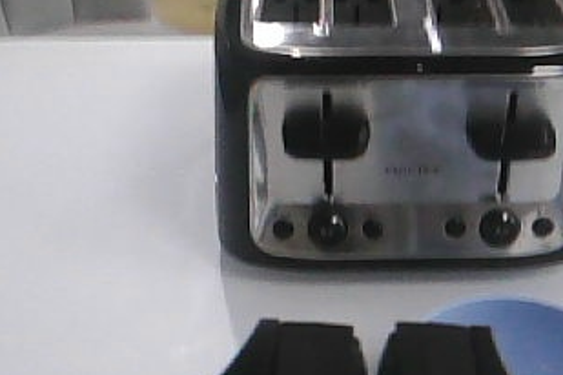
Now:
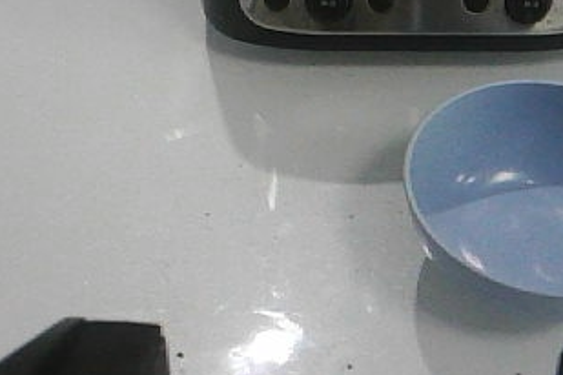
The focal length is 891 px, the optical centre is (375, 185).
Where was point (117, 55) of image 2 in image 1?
[143, 281]
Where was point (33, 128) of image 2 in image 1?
[67, 347]
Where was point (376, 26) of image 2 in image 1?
[369, 250]
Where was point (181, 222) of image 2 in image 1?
out of view
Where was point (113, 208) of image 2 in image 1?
out of view
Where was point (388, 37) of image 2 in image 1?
[380, 261]
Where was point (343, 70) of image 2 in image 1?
[341, 290]
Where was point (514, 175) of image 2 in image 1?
out of view
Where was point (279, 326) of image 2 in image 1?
out of view
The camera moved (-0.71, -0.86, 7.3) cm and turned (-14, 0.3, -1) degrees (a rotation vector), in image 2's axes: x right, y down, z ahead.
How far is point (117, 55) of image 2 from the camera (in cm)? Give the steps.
Same point in image 1: (143, 281)
Lens distortion: small
With the camera's turn undone = (143, 281) rotated by (14, -0.3, 1) degrees = (137, 58)
Disparity in x = 137 - 117 = 20 px
Pixels from centre = 137 - 375 = -238 px
Depth = (focal length * move right - pixels from centre * move ahead) / disparity = (891 * (-0.71) - (-238) * 7.3) / 20 = (-632.61 - (-1737.4)) / 20 = 1104.79 / 20 = 55.2 cm
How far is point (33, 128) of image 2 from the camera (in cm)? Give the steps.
Same point in image 1: (67, 347)
Lens distortion: small
With the camera's turn undone = (67, 347) rotated by (14, -0.3, 1) degrees = (65, 122)
Disparity in x = 65 - 33 = 32 px
Pixels from centre = 65 - 375 = -310 px
Depth = (focal length * move right - pixels from centre * move ahead) / disparity = (891 * (-0.71) - (-310) * 7.3) / 32 = (-632.61 - (-2263)) / 32 = 1630.39 / 32 = 50.9 cm
